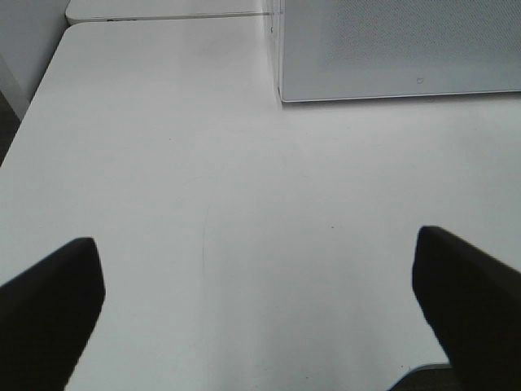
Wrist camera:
gap between jaw tips and the microwave at (339, 49)?
1: 16.0 inches
2: 5.1 inches
3: 9.0 inches
=> 1
